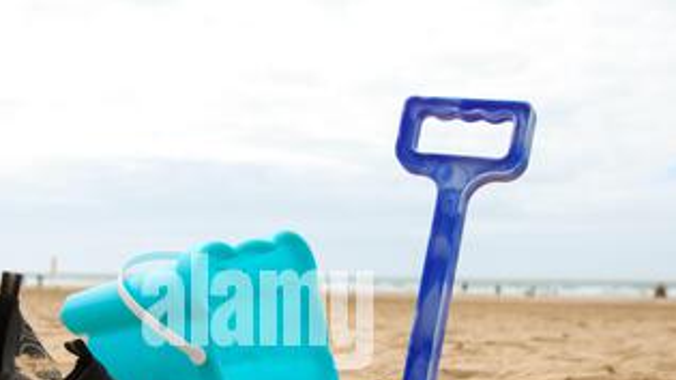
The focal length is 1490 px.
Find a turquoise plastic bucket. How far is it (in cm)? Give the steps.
Position in the image: (213, 340)
Opposite edges: (67, 327), (327, 344)
Apparent size = √((327 - 67)² + (344 - 327)²) = 261 px
True size ≈ 19.8 cm
Distance from the camera = focal length × true size / apparent size = 1490 × 19.8 / 261 = 113.0 cm
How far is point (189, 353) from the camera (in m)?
1.081
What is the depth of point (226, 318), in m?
1.119
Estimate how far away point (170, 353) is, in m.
1.108
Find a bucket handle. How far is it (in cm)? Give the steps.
Position in the image: (149, 316)
Opposite edges: (127, 262), (198, 366)
Apparent size = √((198 - 127)² + (366 - 262)²) = 126 px
True size ≈ 9.1 cm
Distance from the camera = focal length × true size / apparent size = 1490 × 9.1 / 126 = 107.6 cm
